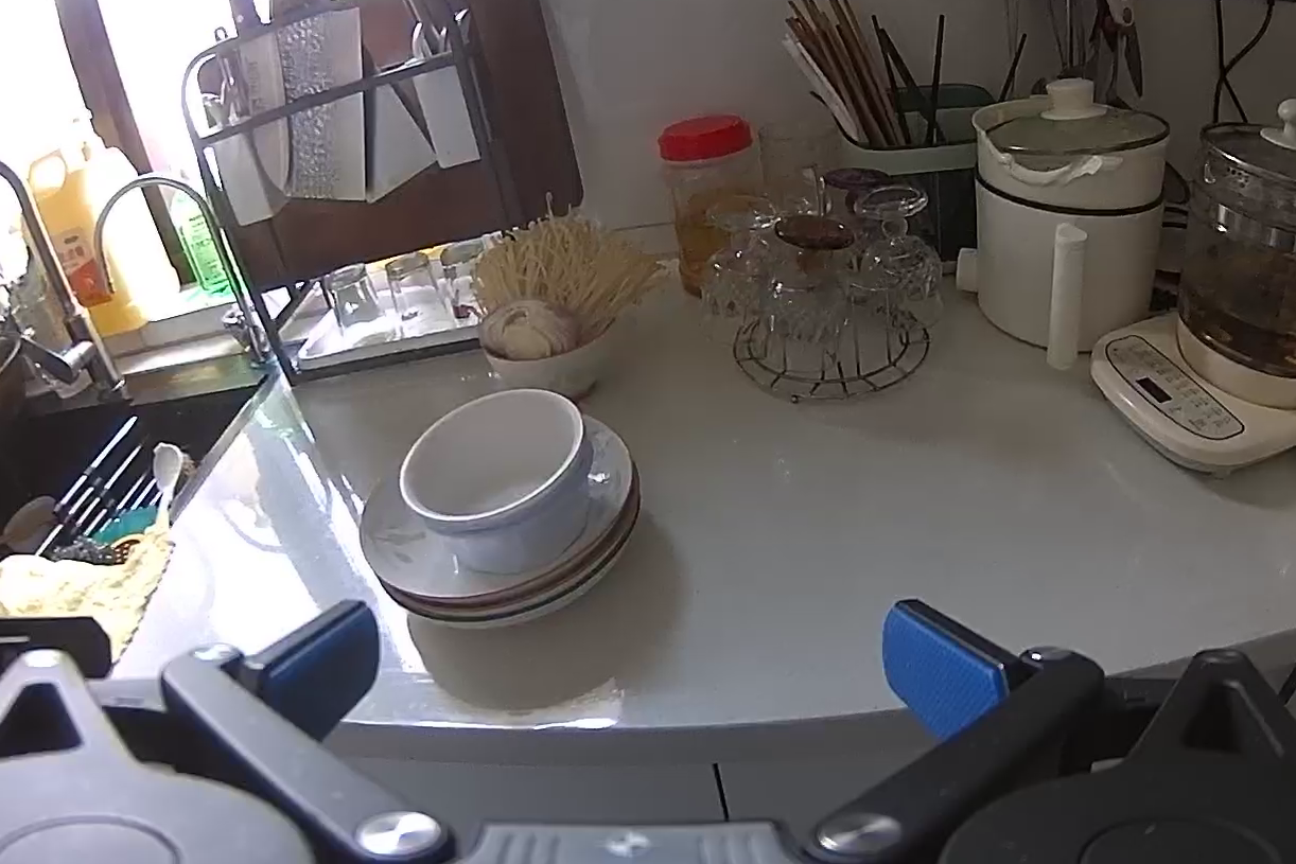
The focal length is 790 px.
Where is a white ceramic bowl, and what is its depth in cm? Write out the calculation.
Pixel: (498, 478)
Edge pixels: (444, 538), (578, 411)
Apparent size = √((578 - 444)² + (538 - 411)²) = 185 px
Real size ≈ 11.4 cm
Depth = focal length × real size / apparent size = 790 × 11.4 / 185 = 48.7 cm
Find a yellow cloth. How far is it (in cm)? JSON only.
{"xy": [33, 584], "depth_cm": 56.6}
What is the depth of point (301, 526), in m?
0.60
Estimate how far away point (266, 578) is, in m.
0.55
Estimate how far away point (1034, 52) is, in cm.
66.4
